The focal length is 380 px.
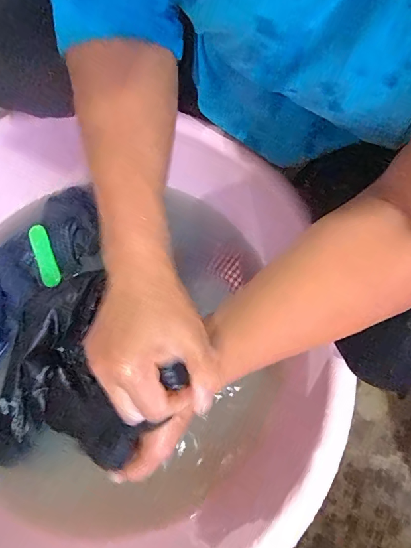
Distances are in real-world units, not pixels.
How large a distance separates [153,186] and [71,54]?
0.117 m

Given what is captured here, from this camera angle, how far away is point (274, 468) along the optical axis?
1.357 ft

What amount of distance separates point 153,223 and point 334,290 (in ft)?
0.470

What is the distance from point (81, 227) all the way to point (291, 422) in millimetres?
386

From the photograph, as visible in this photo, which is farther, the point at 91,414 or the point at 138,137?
the point at 91,414

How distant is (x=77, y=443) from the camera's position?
465mm

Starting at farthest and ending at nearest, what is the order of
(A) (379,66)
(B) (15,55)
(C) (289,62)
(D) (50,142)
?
(D) (50,142) > (B) (15,55) > (C) (289,62) > (A) (379,66)

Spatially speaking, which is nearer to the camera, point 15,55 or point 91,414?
point 15,55

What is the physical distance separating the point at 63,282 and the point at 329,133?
386 mm

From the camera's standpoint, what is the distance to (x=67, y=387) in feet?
1.581

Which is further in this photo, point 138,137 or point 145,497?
point 145,497

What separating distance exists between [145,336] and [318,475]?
24.0 centimetres

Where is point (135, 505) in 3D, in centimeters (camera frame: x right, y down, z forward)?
(-8.5, 27.9, 45.9)

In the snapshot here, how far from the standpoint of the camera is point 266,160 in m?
0.459

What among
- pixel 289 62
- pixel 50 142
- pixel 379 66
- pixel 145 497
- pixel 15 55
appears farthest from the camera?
pixel 50 142

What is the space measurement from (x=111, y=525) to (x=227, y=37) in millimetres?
503

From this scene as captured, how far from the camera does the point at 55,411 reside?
1.567 ft

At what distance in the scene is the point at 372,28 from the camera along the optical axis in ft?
0.606

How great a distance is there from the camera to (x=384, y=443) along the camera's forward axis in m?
0.574

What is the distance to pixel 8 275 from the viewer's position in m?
0.533

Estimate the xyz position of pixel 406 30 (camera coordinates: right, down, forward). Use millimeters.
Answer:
(91, -111, 173)

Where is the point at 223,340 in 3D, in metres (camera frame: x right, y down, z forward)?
(0.014, 0.053, 0.304)

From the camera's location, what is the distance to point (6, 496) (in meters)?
0.448
